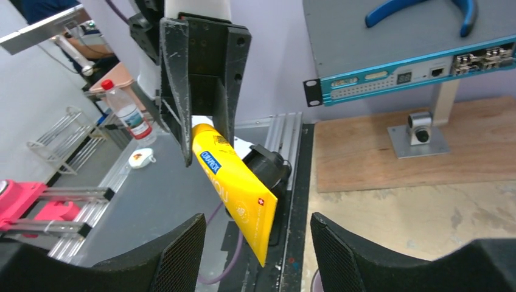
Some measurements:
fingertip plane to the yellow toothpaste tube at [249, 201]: 0.7 centimeters
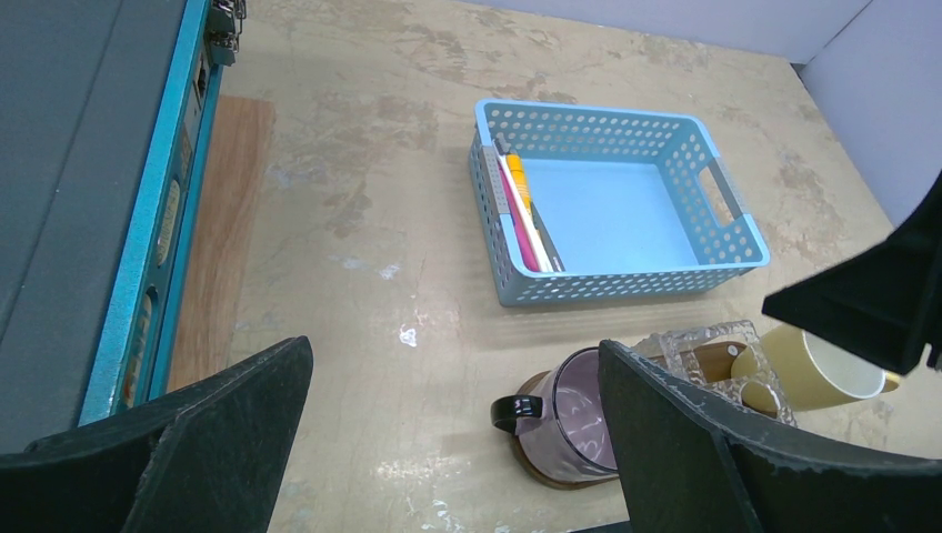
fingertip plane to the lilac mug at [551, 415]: 6.2 centimeters
